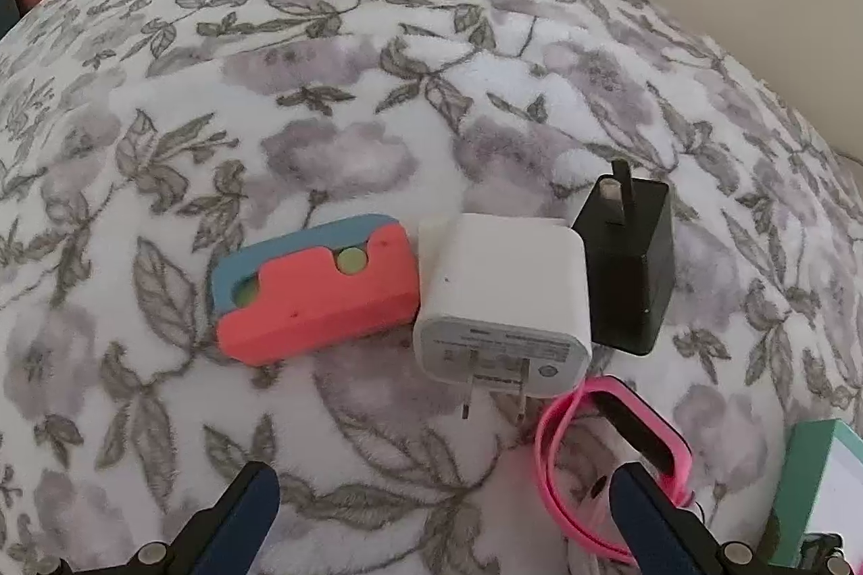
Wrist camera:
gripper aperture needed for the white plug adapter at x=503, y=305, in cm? 4.0 centimetres
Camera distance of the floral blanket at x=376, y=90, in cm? Depth: 17.1 centimetres.
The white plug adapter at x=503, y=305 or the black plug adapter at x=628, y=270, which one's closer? The white plug adapter, by the look of it.
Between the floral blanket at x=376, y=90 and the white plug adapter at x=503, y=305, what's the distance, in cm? Estimated: 14.6 centimetres.
